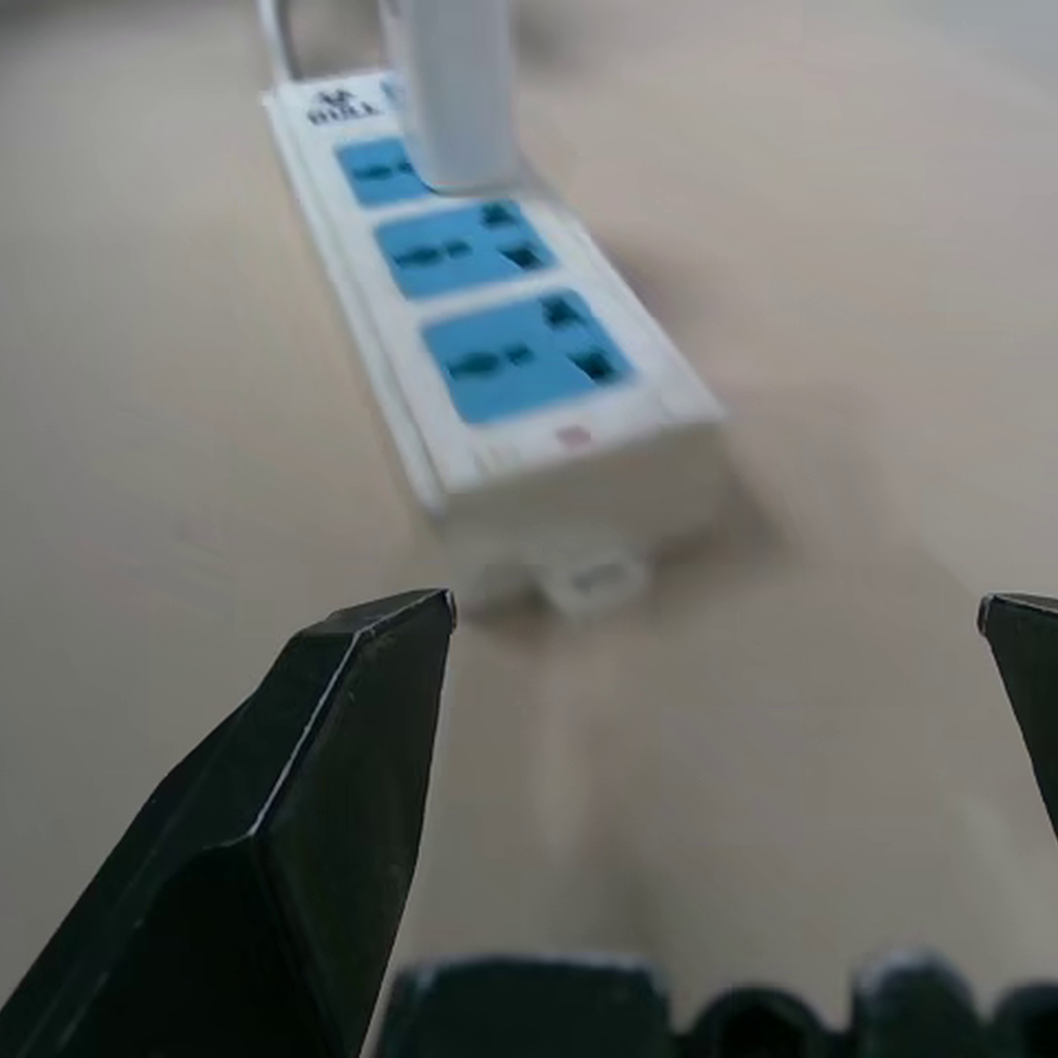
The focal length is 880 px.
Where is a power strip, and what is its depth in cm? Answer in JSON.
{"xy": [556, 430], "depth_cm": 15.8}
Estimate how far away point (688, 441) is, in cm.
16.5
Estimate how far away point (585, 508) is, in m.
0.17
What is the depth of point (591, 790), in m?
0.15
